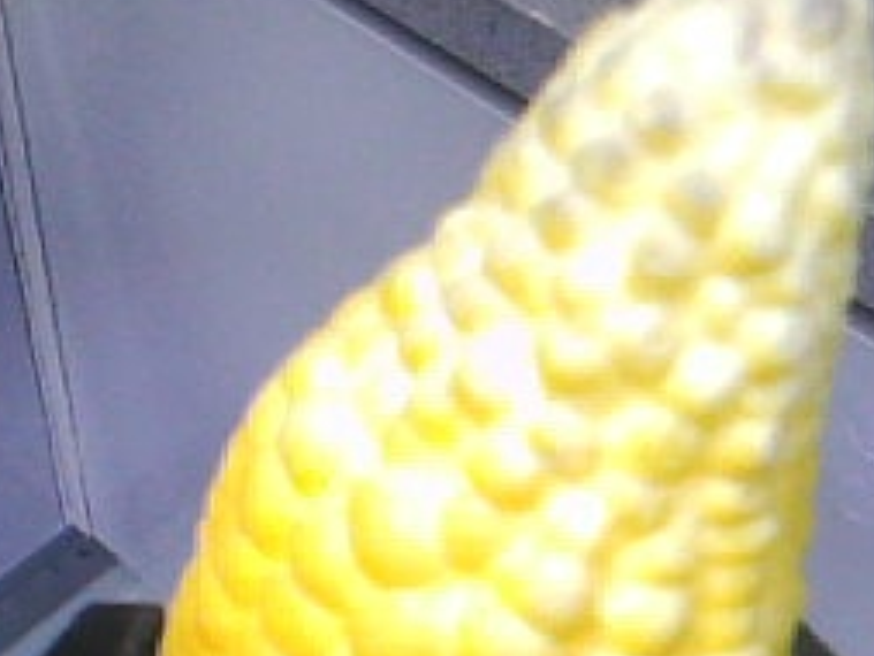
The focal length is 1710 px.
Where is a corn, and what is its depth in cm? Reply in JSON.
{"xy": [488, 602], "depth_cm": 9.3}
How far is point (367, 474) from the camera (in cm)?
9.6
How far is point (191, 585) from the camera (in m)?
0.108
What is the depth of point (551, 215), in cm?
9.0
